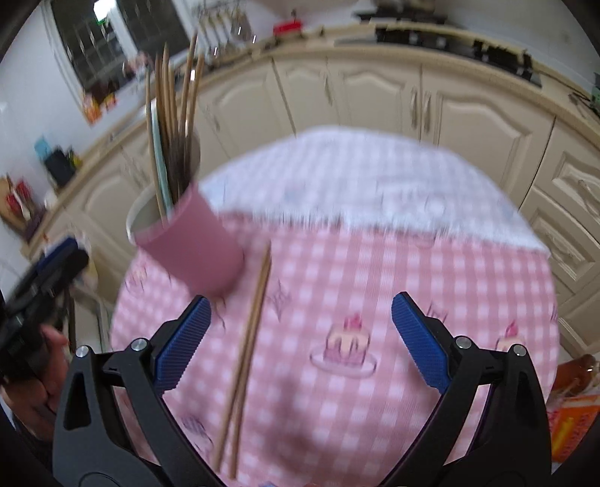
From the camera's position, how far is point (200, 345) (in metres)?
0.20

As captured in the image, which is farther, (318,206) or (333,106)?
(333,106)

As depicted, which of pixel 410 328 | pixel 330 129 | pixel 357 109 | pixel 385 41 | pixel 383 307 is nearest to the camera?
pixel 410 328

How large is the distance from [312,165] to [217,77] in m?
0.93

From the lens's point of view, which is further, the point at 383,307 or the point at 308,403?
the point at 383,307

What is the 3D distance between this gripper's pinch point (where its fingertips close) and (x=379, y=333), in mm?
90

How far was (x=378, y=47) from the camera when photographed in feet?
1.73

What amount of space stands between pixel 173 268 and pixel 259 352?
0.11m

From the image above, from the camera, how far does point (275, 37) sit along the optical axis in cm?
117.4

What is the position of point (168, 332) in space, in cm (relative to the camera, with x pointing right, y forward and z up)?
(-5.3, 7.5, -4.1)

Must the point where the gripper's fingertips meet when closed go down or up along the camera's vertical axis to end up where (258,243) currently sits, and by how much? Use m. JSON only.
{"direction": "up", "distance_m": 0.022}

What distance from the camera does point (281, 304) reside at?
0.21m

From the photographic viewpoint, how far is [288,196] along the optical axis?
0.29 metres

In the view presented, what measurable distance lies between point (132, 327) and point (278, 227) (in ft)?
0.80

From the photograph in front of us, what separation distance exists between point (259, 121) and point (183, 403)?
4.095 feet

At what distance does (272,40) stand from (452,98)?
131.4 cm

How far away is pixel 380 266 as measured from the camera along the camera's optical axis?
8.20 inches

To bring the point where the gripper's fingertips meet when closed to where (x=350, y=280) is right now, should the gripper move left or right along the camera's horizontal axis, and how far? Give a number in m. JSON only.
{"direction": "right", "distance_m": 0.043}

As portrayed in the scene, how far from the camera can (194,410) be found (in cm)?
15.5

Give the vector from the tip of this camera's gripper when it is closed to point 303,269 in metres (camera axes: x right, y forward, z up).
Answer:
(0.000, 0.099, -0.002)

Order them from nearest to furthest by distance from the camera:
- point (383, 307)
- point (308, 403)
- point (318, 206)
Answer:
point (308, 403) → point (383, 307) → point (318, 206)

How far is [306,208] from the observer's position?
27.2cm

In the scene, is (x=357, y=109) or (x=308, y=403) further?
(x=357, y=109)

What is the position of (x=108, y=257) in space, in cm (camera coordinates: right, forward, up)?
(-107.2, 94.4, -15.0)

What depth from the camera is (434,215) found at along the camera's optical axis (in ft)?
0.72

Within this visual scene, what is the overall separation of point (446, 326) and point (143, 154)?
1.18 metres

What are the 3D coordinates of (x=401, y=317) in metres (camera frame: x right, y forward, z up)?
(0.051, 0.104, -0.044)
